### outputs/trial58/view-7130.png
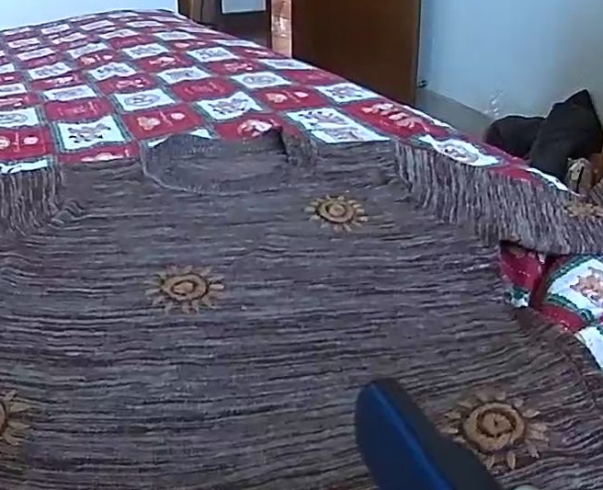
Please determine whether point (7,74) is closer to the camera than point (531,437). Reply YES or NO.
NO
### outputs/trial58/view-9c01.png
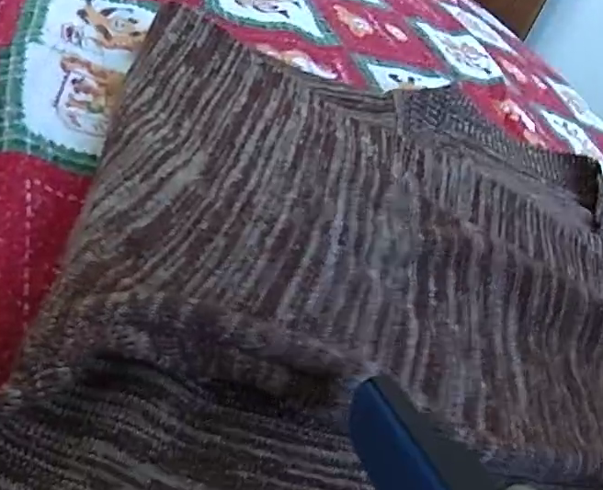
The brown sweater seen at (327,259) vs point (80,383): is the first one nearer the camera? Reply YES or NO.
NO
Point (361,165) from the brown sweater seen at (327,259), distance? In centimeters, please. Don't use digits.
six centimetres
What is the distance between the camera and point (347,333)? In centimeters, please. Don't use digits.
sixteen centimetres
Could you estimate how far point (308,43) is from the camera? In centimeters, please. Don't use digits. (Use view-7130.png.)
three hundred four centimetres
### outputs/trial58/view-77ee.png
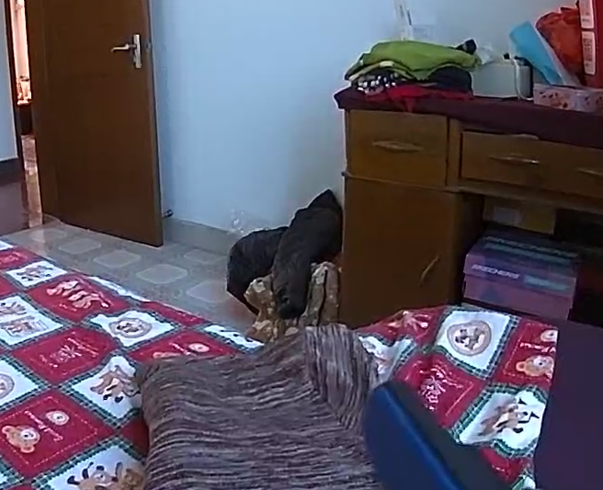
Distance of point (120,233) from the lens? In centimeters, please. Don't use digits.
two hundred seventy-three centimetres
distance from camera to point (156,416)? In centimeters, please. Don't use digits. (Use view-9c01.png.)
eleven centimetres
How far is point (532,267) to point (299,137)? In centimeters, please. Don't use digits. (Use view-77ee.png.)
one hundred ten centimetres
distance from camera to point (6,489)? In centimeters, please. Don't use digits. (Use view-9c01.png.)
nine centimetres
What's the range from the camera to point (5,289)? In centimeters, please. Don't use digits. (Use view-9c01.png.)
twelve centimetres
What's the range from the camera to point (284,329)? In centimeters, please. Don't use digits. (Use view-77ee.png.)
one hundred sixty-five centimetres
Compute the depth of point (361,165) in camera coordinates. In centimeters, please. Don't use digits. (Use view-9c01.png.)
twenty-two centimetres
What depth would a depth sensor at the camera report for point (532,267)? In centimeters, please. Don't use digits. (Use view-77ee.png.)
one hundred thirty-three centimetres
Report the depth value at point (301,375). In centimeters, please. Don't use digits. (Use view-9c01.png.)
thirteen centimetres
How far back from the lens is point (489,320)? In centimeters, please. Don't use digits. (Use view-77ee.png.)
fifty-eight centimetres
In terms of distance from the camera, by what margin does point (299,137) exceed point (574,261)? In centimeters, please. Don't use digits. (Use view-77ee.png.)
eighty-one centimetres
